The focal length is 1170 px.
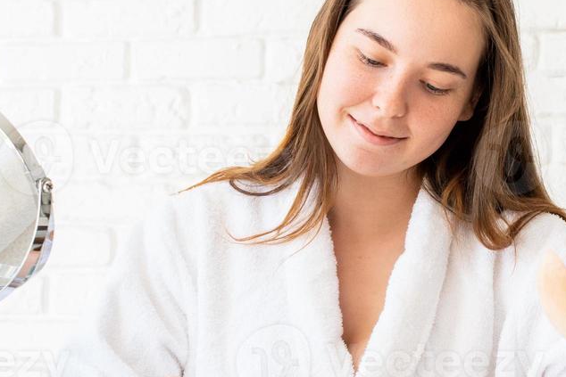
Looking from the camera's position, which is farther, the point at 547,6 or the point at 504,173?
the point at 547,6

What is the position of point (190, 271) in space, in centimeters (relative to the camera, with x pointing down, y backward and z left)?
(11, -157, 12)

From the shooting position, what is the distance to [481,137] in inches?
64.2

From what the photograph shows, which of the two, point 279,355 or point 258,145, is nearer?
point 279,355

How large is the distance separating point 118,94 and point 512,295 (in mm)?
873

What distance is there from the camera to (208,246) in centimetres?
158

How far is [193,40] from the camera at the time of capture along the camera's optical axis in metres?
2.10

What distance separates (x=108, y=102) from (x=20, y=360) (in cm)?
49

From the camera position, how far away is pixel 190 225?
1.59m

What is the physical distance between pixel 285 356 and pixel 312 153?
0.29m

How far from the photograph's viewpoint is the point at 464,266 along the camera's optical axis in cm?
162

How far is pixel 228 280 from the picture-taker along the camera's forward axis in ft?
5.21

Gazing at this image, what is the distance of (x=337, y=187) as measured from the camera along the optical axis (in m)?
1.66

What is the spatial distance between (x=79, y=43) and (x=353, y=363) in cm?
90

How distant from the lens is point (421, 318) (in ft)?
5.05

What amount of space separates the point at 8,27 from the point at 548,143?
101 cm

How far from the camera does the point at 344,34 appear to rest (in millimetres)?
1511

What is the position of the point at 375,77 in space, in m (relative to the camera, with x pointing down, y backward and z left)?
(-0.14, -1.46, -0.12)

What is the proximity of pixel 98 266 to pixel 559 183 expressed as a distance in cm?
82

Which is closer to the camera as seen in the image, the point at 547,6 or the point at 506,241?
the point at 506,241

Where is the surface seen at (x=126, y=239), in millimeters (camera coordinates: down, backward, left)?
(68, -1569, 208)
